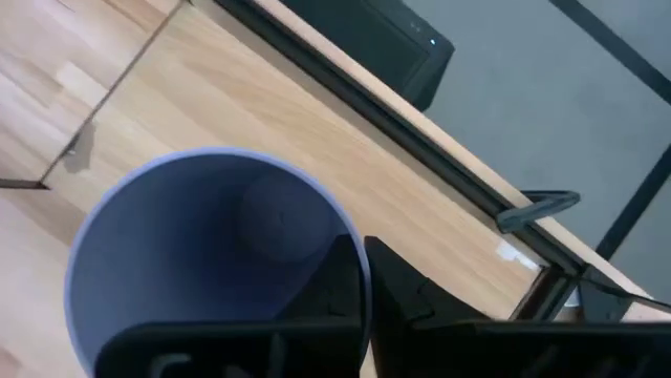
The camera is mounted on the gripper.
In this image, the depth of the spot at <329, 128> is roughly 30.2 cm.
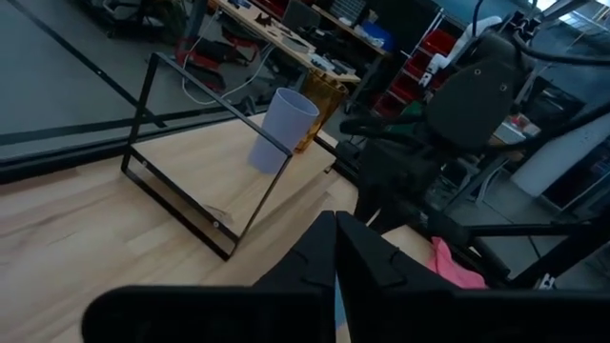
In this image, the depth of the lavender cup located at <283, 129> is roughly 47.8 cm.
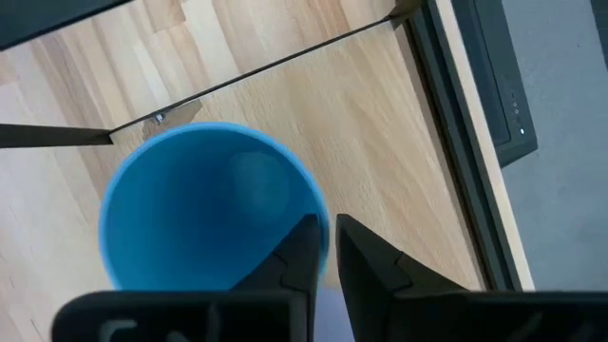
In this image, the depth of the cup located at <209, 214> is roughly 16.1 cm.
